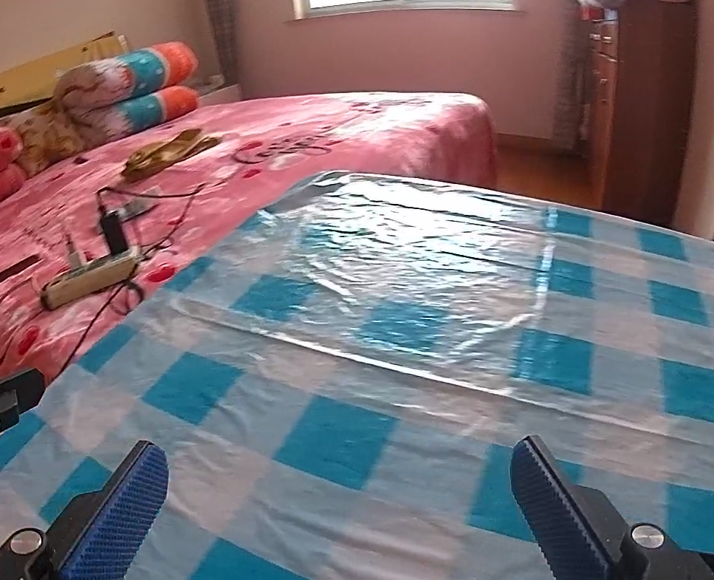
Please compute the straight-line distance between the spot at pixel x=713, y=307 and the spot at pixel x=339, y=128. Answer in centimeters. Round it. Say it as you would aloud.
one hundred eleven centimetres

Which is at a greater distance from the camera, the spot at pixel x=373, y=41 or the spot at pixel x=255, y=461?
the spot at pixel x=373, y=41

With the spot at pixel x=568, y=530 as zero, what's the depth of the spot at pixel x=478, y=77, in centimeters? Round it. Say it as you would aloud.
two hundred thirty-seven centimetres

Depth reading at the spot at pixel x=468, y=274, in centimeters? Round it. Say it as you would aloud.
thirty-eight centimetres

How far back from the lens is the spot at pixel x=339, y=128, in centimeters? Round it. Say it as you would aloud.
one hundred twenty-six centimetres

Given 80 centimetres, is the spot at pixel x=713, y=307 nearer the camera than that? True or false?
true

